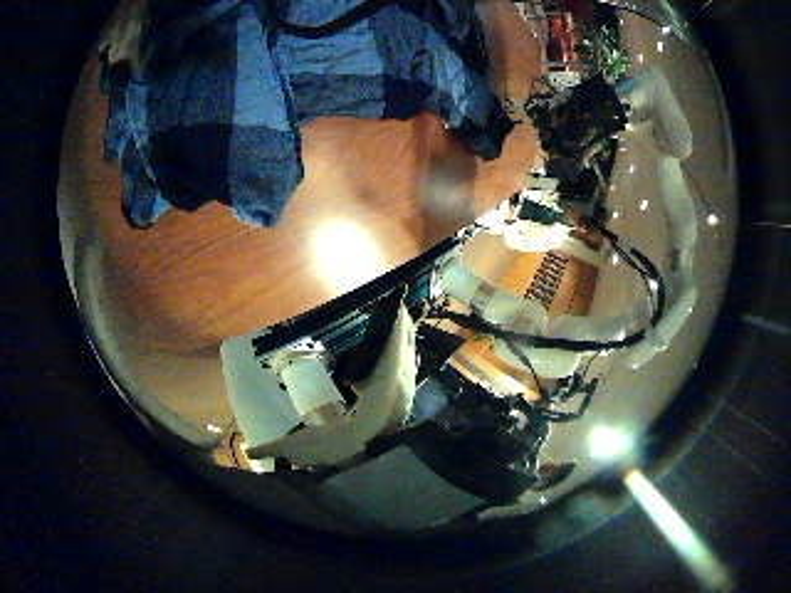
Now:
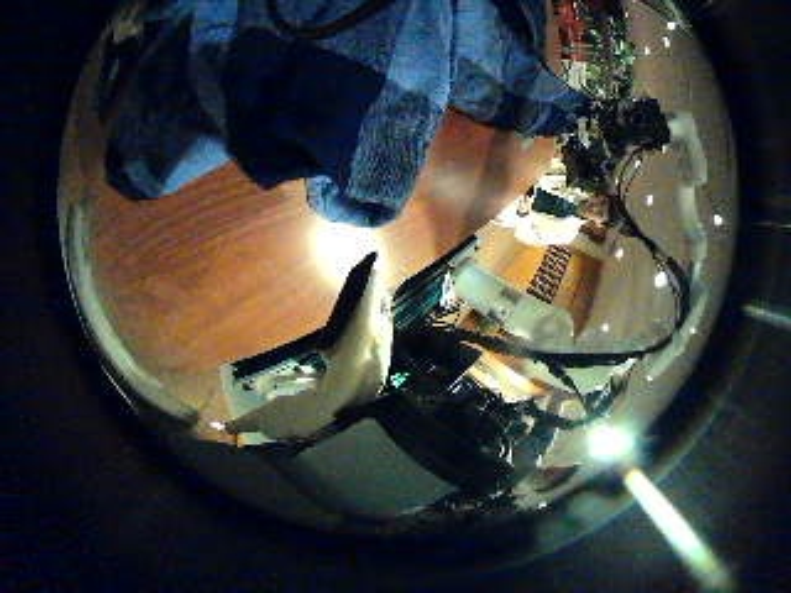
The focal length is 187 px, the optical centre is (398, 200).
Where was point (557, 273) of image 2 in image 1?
[554, 277]
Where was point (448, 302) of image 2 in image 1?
[437, 297]
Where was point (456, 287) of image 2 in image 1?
[442, 283]
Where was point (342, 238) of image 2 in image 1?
[356, 234]
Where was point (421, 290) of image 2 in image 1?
[412, 283]
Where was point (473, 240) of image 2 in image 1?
[455, 243]
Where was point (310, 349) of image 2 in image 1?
[322, 328]
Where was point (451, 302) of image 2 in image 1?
[439, 297]
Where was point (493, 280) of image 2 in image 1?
[473, 276]
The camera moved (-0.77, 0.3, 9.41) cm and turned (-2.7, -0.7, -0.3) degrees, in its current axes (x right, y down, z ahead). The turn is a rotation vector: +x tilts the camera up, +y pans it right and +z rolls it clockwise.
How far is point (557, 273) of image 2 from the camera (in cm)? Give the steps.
In image 1: (554, 277)
Lens distortion: too large to triangulate
Depth: about 423.9 cm
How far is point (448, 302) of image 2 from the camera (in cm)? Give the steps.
In image 1: (437, 297)
Lens distortion: too large to triangulate
Depth: about 46.0 cm
